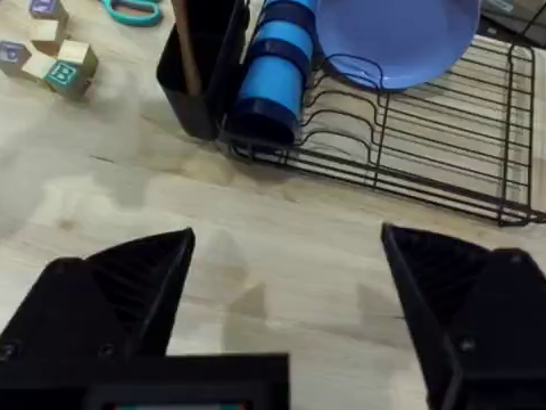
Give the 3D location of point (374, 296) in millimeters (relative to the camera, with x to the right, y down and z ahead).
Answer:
(114, 102, 464)

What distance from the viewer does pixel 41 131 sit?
49.8 centimetres

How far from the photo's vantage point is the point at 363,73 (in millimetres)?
521

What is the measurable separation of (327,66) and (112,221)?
1.092 ft

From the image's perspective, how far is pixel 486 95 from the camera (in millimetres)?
559

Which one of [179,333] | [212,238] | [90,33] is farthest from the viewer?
[90,33]

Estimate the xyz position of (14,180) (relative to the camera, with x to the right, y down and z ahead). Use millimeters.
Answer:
(-293, -28, 478)

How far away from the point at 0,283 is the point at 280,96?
35.2cm

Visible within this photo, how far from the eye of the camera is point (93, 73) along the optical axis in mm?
525

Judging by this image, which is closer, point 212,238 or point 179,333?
point 179,333

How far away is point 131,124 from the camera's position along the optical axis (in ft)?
1.67

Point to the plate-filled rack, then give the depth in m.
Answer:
[425,142], 0.528 m

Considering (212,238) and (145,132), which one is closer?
(212,238)

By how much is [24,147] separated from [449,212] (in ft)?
1.68

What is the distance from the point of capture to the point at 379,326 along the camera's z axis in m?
0.46

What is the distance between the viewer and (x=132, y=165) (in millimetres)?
492

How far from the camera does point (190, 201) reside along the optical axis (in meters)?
0.48

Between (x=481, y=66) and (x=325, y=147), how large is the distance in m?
0.26
